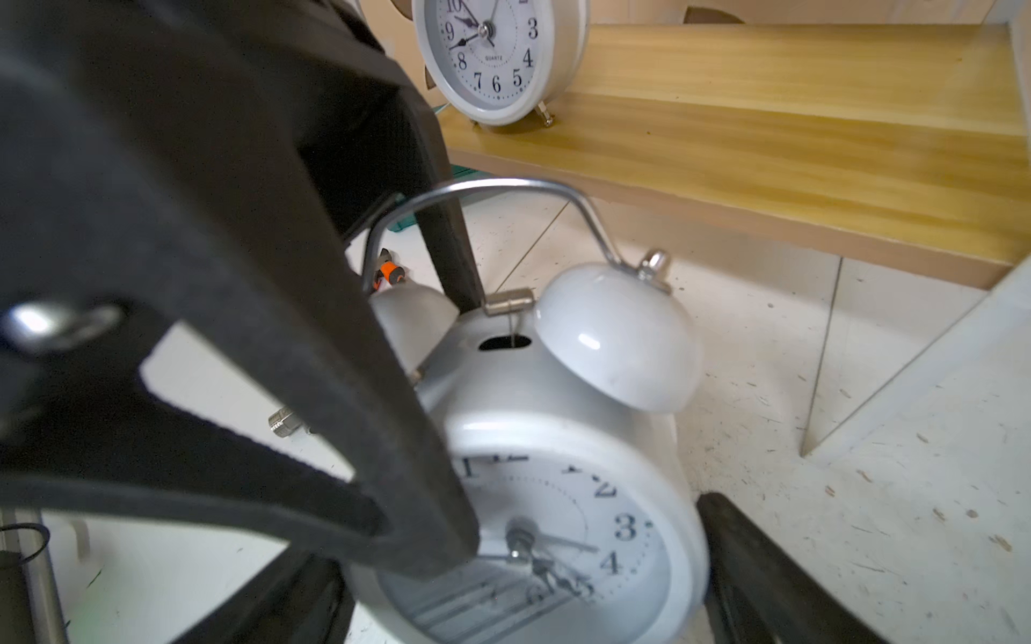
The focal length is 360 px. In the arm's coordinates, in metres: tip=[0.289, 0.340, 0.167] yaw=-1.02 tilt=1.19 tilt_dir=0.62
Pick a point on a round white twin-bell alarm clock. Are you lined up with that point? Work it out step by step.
Round white twin-bell alarm clock: at (502, 50)
Going straight down, the gripper lands at: (526, 521)
Offset right in the image ≈ -0.006 m
Offset up in the image ≈ 0.194 m
Image right, in the arm's axes = (cos(yaw), sin(yaw)) = (cos(-1.02), sin(-1.02)) = (0.523, -0.852)
Image up, in the arm's axes = (-sin(yaw), cos(yaw)) = (0.852, 0.523)
Move = offset right · image right + offset up · image up = -0.006 · (0.523, -0.852) + 0.194 · (0.852, 0.523) = (0.162, 0.107) m
New position = tip + move = (0.289, 0.340) + (0.162, 0.107) = (0.451, 0.447) m
Length of the move = √(0.162² + 0.107²) = 0.194 m
Lined up (within 0.02 m)? 0.194 ≥ 0.02, so no
